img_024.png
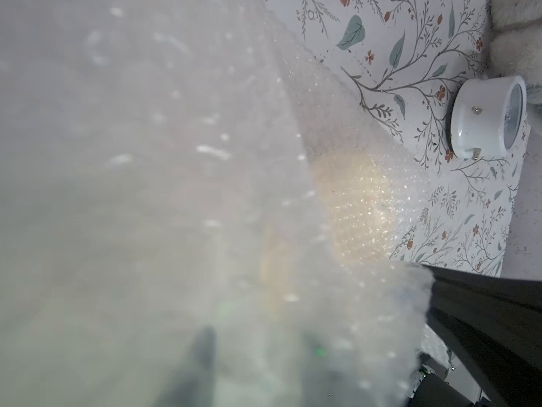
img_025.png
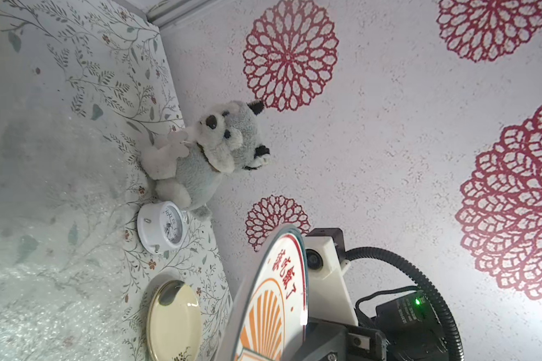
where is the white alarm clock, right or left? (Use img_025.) Left
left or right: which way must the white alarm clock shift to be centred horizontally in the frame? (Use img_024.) Left
